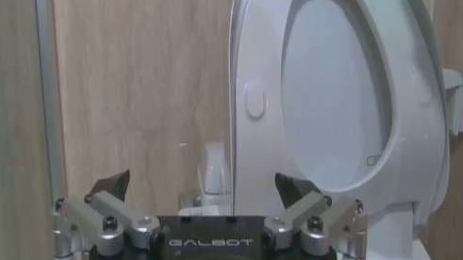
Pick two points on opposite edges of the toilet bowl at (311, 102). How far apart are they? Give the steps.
Real span ≈ 37.8 cm
Edge pixels: (229, 102), (446, 104)
Apparent span = √((446 − 229)² + (104 − 102)²) = 217 px
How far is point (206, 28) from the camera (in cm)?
82.2
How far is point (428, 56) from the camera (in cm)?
53.0
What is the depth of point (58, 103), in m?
0.794
